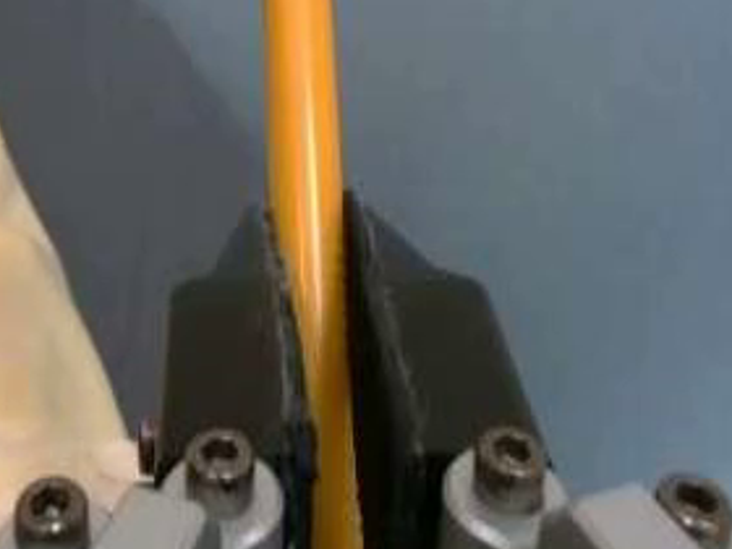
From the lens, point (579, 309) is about 60.0 cm away.
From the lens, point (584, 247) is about 58.8 cm away.
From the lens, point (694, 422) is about 58.5 cm away.
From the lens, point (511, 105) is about 58.3 cm away.
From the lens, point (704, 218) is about 55.5 cm away.
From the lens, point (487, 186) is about 60.4 cm away.
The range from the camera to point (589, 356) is 60.6 cm.
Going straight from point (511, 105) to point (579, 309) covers 11.3 cm.
